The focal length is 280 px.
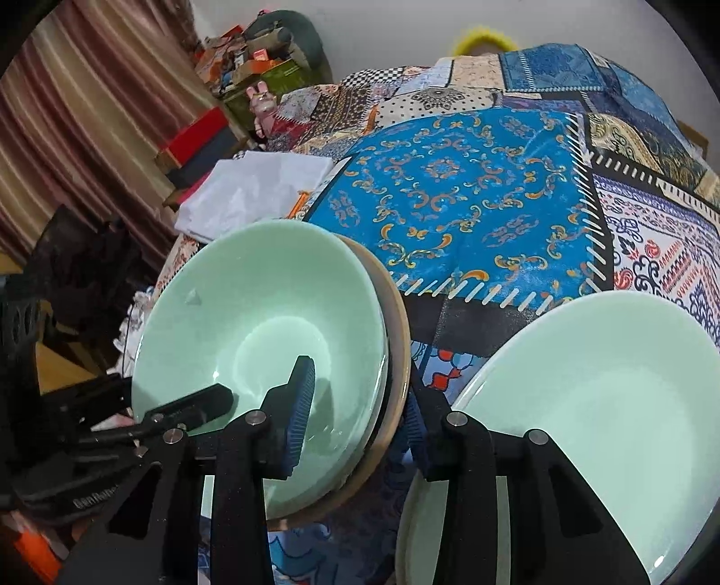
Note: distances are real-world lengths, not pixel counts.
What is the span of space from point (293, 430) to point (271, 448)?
1.1 cm

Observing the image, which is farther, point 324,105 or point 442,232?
point 324,105

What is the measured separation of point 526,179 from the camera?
17.6 cm

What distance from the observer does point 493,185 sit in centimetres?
18.7

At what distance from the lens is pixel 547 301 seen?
12.1 centimetres

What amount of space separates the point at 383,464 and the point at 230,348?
11.6 centimetres

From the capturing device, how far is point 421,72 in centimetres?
63.9

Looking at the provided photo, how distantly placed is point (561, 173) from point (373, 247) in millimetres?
166

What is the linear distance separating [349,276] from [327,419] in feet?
0.217

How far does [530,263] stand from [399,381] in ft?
0.351

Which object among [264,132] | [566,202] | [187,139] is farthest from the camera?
[264,132]

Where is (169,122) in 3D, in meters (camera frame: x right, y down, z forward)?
(-1.037, -1.009, 1.084)

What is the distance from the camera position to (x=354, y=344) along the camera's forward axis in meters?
0.125

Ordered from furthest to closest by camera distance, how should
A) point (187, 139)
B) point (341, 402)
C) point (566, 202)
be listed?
point (187, 139) → point (566, 202) → point (341, 402)

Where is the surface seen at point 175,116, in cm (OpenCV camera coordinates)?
(-100.7, -104.3, 108.9)

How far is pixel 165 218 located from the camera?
4.100 feet

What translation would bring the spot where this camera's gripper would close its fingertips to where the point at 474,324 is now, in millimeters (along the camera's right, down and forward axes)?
(63, -24, 7)

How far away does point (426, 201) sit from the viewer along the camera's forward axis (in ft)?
0.662

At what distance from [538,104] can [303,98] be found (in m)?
0.715

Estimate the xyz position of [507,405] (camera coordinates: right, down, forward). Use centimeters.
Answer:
(6.0, 4.1, 9.0)

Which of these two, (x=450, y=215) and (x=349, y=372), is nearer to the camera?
(x=349, y=372)

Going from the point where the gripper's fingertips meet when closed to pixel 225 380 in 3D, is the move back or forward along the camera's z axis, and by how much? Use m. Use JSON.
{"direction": "forward", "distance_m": 0.030}

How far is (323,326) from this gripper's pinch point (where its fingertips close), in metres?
0.032

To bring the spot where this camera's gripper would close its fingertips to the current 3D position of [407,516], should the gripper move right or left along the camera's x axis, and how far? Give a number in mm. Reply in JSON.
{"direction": "right", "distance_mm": 20}

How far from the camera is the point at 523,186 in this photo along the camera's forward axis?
17.5 centimetres

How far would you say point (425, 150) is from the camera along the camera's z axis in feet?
0.772
